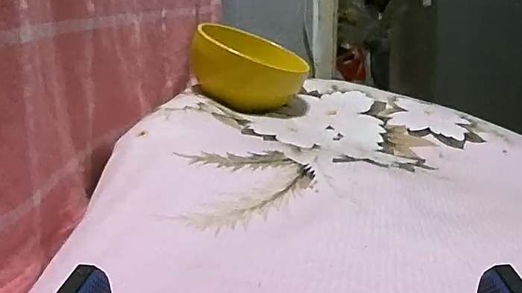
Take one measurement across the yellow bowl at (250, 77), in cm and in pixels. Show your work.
Actual size ~ 12.7 cm
Edge pixels: (191, 49), (297, 94)
Size in pixels = sqrt((297 - 191)**2 + (94 - 49)**2) = 115 px
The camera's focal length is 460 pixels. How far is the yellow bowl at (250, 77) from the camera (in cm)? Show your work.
Depth = focal length * actual size / size in pixels = 460 * 12.7 / 115 = 50.8 cm
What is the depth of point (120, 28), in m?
0.393
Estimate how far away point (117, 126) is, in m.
0.410
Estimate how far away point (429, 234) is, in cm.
26.5
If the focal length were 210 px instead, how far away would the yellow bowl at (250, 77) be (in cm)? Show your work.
Depth = focal length * actual size / size in pixels = 210 * 12.7 / 115 = 23.2 cm
